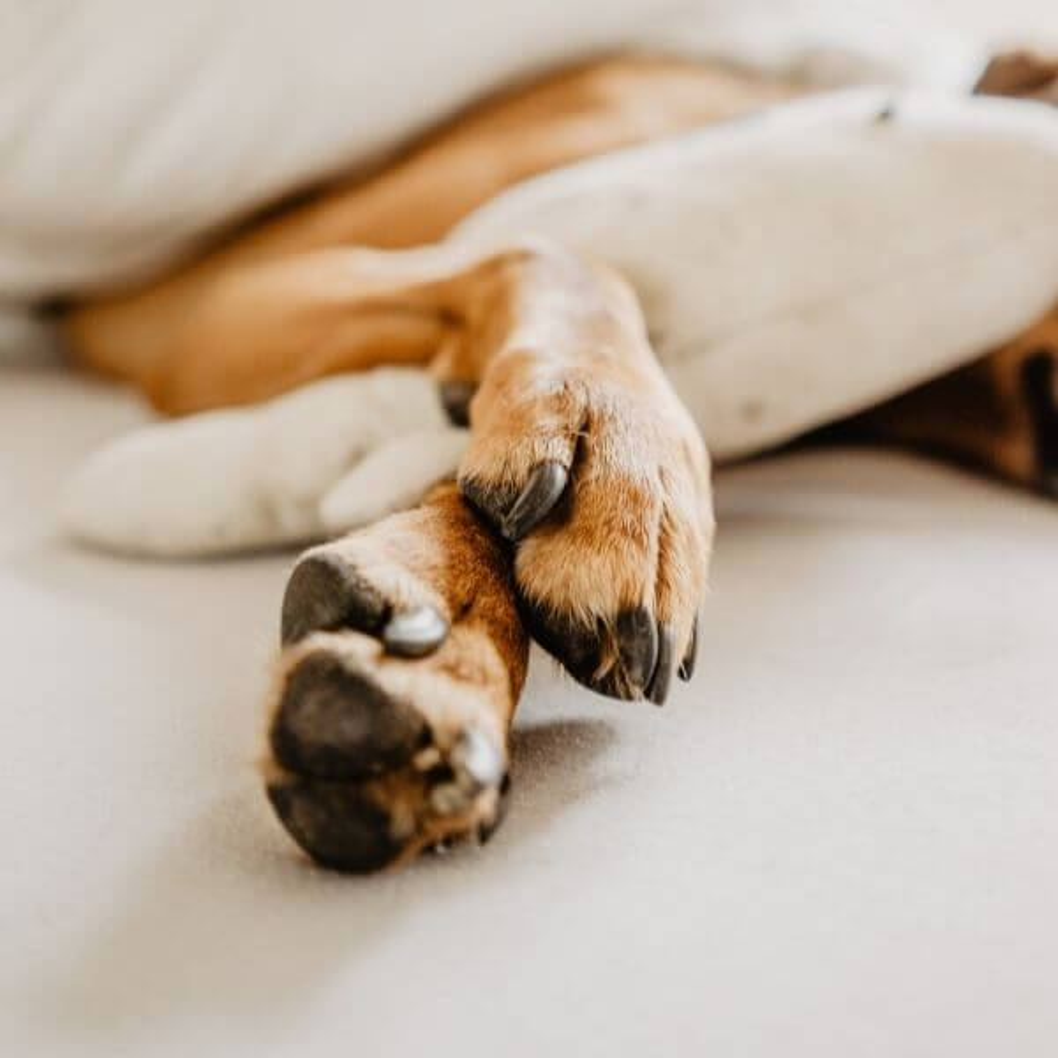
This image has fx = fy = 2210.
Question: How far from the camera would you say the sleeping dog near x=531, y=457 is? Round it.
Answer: About 0.44 m

